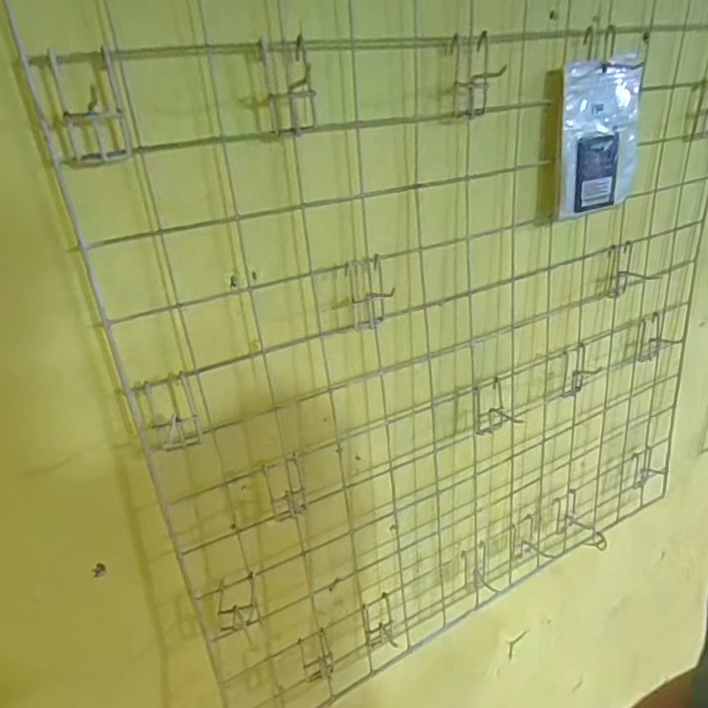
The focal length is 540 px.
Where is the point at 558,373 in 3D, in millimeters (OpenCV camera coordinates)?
(254, 24, 673)

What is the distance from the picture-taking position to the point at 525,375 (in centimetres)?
64.8

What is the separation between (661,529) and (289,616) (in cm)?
84.9

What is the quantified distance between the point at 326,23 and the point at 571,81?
0.223m

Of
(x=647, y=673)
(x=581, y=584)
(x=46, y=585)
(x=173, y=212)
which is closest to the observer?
(x=173, y=212)

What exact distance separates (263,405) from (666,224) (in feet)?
1.801

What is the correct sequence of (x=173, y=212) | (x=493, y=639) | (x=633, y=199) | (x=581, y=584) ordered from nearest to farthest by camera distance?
(x=173, y=212) → (x=633, y=199) → (x=493, y=639) → (x=581, y=584)

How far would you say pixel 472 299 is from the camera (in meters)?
0.545

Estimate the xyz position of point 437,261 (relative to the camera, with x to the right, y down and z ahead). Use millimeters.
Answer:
(80, -89, 518)

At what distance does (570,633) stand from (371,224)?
0.920 m

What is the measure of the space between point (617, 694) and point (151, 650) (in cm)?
102.1

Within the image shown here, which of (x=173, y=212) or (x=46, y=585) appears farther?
(x=46, y=585)

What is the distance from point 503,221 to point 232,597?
21.09 inches

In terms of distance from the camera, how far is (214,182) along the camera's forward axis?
0.406 meters

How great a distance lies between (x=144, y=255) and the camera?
404 mm

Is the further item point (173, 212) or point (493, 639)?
point (493, 639)

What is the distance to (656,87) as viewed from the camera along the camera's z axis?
577 mm

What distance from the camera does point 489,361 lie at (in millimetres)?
609

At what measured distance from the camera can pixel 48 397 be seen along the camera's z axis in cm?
40.4

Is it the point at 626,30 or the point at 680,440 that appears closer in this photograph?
the point at 626,30

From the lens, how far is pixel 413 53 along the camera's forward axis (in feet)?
1.393

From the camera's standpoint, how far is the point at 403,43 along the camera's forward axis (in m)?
0.417

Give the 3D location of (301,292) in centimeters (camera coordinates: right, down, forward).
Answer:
(-4.5, -5.2, 46.4)
